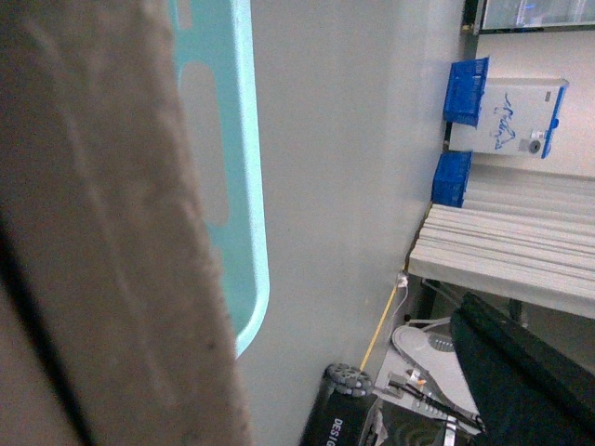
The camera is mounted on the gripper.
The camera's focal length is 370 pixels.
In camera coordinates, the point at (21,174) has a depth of 8.1 centimetres.
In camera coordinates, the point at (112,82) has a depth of 8.9 centimetres.
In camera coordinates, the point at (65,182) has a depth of 8.3 centimetres.
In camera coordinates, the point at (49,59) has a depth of 8.3 centimetres.
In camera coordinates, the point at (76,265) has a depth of 8.4 centimetres.
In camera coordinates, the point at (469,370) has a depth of 8.7 centimetres.
